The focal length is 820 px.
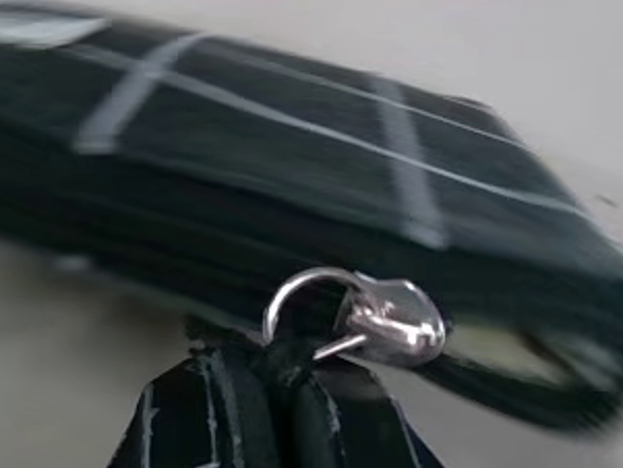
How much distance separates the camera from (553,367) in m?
0.109

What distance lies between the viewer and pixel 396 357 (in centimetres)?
9.3

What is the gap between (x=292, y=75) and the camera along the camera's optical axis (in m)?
0.151

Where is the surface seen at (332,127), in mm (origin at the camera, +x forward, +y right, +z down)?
(140, 3, -17)

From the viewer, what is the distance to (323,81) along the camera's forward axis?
0.506 feet

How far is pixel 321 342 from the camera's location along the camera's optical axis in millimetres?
89

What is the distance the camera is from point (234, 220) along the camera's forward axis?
0.101 meters

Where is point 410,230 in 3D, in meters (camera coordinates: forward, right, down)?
(0.105, 0.012, 0.000)

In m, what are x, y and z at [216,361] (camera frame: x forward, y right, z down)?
(0.083, -0.010, 0.013)

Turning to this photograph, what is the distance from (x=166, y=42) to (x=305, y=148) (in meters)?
0.038

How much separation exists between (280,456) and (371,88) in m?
0.102

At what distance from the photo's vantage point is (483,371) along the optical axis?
114 mm

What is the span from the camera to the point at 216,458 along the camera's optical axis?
0.068 m

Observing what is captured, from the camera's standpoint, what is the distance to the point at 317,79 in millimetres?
154
